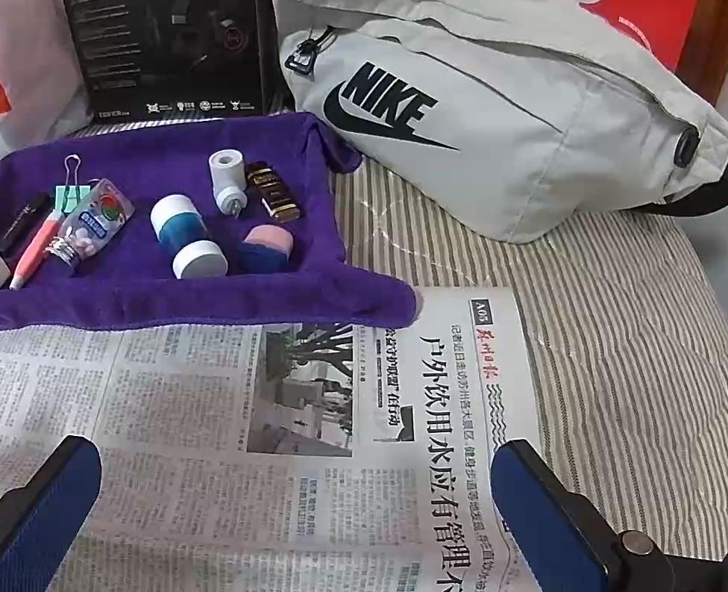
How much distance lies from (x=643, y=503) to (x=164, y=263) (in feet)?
1.258

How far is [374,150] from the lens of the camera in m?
0.402

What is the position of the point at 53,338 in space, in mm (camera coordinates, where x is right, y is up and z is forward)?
(-223, -30, 277)

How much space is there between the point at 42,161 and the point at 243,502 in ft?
1.291

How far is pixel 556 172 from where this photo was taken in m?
0.302

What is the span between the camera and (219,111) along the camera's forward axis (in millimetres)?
466

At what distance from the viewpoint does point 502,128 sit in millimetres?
304

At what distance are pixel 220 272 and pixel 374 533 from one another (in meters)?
0.195

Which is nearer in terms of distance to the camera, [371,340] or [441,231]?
[371,340]

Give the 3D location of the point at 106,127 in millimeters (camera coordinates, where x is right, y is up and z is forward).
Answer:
(-301, 207, 461)

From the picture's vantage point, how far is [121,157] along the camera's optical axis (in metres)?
0.393

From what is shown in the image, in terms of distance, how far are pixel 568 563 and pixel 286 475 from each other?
19.3cm

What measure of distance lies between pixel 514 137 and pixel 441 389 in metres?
0.180

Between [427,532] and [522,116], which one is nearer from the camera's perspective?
[427,532]

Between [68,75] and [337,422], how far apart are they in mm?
474

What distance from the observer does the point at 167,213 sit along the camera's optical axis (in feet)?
1.016

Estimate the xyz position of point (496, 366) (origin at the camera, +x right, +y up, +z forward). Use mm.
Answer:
(87, -45, 287)

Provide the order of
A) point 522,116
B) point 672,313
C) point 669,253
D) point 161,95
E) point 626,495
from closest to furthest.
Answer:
point 626,495
point 522,116
point 672,313
point 669,253
point 161,95

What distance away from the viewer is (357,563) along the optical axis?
19.6 centimetres

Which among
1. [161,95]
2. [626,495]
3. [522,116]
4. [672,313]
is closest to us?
[626,495]

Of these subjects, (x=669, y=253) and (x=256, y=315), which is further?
(x=669, y=253)

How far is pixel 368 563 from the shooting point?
19.6 centimetres

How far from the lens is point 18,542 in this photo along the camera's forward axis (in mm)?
55
